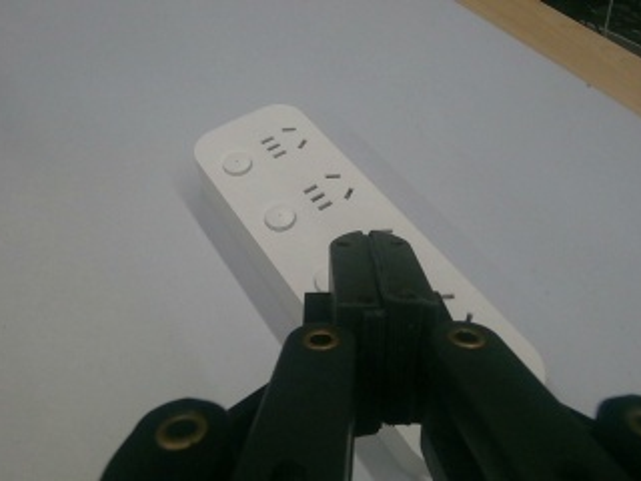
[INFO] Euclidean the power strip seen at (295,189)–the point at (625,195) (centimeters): 20
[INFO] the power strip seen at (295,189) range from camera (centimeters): 22
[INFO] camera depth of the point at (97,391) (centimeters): 20
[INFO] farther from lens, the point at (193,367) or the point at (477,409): point at (193,367)
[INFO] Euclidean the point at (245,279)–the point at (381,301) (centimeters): 16
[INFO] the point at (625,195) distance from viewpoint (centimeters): 26
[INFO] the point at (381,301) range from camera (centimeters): 8
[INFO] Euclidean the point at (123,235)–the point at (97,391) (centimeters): 9
